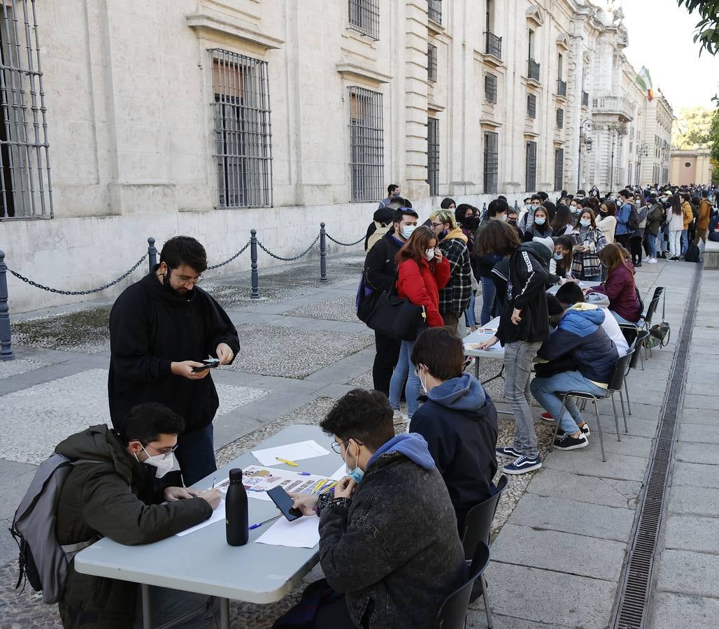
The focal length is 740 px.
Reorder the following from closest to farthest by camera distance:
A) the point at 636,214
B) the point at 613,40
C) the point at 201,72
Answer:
the point at 201,72, the point at 636,214, the point at 613,40

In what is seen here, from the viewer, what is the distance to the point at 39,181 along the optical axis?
10320mm

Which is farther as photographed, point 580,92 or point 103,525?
point 580,92

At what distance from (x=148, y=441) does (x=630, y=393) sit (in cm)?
544

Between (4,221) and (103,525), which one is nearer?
(103,525)

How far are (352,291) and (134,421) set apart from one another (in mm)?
9737

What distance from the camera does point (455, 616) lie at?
2.48 metres

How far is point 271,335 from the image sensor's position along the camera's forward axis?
365 inches

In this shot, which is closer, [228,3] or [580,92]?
[228,3]

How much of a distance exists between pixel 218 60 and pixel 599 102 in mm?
44055

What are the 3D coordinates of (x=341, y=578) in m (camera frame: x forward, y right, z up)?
(2.46, -0.06, -0.87)

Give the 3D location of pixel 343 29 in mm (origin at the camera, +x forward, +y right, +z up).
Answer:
(17562, -371, 6736)

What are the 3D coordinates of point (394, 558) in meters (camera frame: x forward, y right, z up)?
(2.43, 0.12, -0.80)

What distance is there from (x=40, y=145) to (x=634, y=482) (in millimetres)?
8793

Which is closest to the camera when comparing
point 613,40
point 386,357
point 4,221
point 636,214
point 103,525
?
point 103,525

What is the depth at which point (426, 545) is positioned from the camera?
247cm

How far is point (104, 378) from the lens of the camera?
7.27 meters

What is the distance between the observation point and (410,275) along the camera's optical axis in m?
5.78

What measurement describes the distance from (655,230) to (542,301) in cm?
1469

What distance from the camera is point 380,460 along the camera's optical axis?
2.52m

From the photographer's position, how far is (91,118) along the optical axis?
11234mm

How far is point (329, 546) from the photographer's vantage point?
8.26 feet

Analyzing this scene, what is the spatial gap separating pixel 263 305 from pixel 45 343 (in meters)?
3.45
